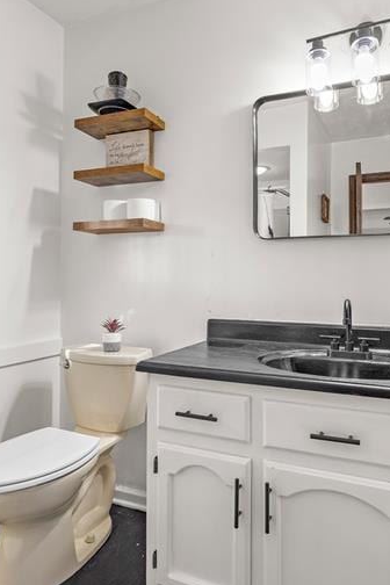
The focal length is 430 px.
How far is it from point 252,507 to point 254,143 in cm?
143

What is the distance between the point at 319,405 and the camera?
1194 mm

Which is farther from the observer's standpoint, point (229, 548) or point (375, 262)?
point (375, 262)

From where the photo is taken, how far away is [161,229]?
2101 mm

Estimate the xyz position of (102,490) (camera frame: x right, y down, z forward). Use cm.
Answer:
(-41, 88, 197)

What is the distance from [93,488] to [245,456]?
0.92m

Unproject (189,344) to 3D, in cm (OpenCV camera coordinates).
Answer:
(-2, 25, 206)

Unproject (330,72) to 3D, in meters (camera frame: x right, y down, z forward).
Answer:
(0.56, -0.90, 1.72)

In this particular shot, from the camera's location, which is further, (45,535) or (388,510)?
(45,535)

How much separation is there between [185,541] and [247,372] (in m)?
0.62

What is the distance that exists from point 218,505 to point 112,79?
6.28ft

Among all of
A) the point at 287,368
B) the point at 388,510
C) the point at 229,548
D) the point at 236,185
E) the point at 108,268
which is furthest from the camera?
the point at 108,268

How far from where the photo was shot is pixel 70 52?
243 cm

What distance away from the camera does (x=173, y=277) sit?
83.0 inches

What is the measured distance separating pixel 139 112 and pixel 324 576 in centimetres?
191

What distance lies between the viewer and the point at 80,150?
2.39m

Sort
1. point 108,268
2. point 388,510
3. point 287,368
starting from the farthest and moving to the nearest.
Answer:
1. point 108,268
2. point 287,368
3. point 388,510

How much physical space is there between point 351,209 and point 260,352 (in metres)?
0.68

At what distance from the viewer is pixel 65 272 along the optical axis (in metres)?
2.44

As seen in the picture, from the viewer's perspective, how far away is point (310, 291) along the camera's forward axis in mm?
1793

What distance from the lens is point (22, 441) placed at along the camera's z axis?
1.75 metres

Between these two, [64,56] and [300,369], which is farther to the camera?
[64,56]

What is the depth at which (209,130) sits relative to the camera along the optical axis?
2.02m
